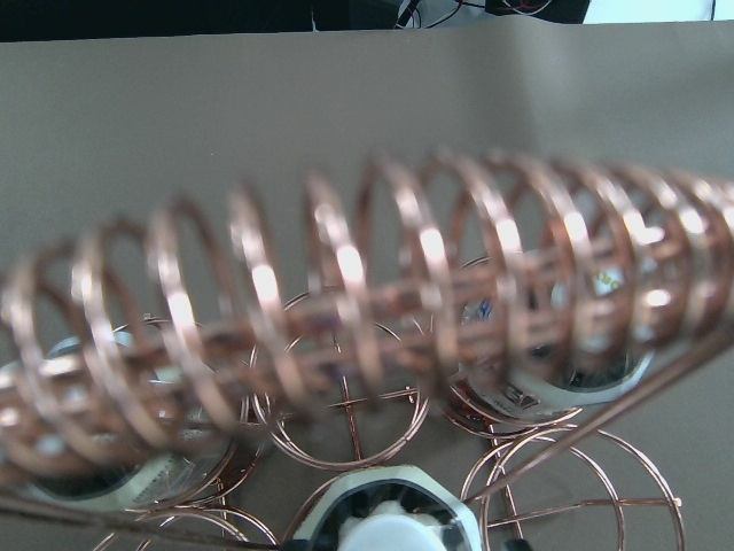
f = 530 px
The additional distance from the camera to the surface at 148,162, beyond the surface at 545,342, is 0.225 metres.
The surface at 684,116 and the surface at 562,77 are 0.107 metres apart.
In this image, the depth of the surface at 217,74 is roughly 0.460 metres.
